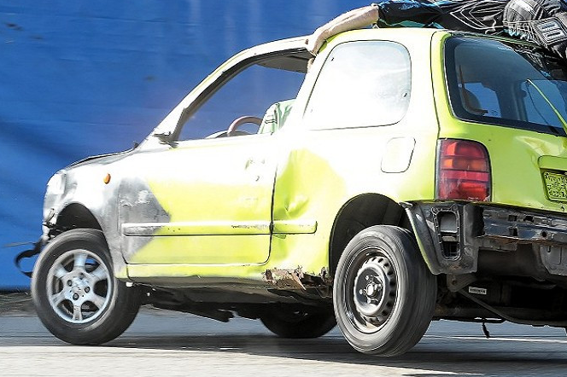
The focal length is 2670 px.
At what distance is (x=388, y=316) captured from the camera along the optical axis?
12.2 m

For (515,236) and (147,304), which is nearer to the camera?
(515,236)

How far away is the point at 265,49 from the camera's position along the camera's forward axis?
14894 millimetres

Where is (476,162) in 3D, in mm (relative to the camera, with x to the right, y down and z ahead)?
(874, -118, 12029)

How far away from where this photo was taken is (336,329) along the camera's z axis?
19.5m

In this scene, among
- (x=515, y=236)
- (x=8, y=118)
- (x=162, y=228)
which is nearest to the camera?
(x=515, y=236)

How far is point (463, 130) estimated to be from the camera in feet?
39.8

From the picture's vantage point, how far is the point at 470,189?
39.2 feet

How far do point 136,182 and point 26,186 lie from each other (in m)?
5.74

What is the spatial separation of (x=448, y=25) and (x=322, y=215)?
200 cm

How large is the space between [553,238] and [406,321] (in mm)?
831

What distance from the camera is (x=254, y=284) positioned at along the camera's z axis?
45.3ft

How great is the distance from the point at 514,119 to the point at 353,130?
0.85 m

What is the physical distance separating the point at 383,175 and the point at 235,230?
5.48ft

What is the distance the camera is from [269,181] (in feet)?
44.7

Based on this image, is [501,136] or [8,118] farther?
[8,118]

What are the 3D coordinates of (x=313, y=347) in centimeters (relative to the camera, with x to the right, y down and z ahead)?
(18, 94, 1569)

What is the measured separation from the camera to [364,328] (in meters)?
12.4

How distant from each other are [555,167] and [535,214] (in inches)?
15.6

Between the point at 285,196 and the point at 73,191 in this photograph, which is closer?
the point at 285,196

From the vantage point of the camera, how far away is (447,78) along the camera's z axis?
41.4ft

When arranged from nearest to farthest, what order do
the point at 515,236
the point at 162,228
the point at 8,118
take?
the point at 515,236 → the point at 162,228 → the point at 8,118

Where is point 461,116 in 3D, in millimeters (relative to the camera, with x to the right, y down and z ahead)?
(822, -333, 12294)
